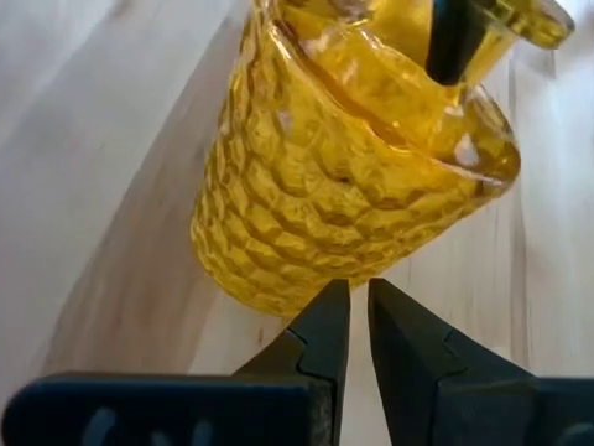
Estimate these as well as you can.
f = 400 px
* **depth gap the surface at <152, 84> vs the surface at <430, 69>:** 4 in
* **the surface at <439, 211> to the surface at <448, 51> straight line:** 1 in
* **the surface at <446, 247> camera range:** 7 in
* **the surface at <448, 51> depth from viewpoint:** 3 in
